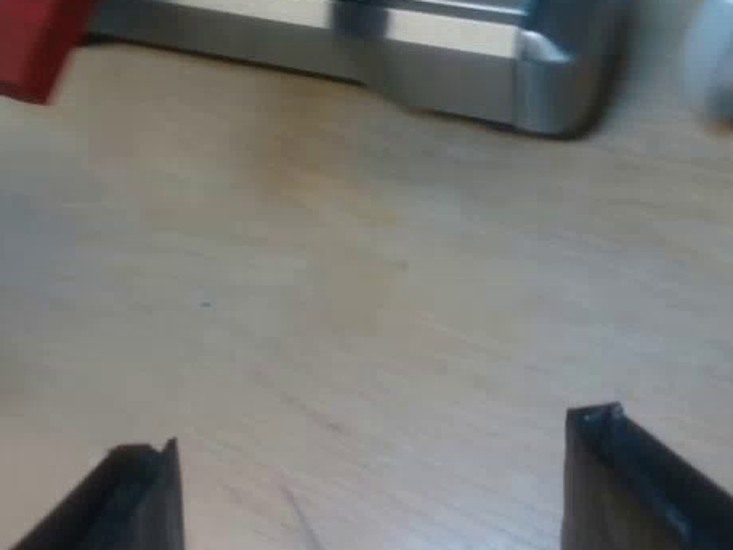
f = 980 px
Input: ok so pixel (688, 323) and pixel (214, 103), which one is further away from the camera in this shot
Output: pixel (214, 103)
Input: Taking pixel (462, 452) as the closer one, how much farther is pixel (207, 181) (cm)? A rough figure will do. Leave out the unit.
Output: 7
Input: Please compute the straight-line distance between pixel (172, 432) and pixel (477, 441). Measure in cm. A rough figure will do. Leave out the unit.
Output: 12
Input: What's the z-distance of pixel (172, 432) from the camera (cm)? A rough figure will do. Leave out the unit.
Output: 39
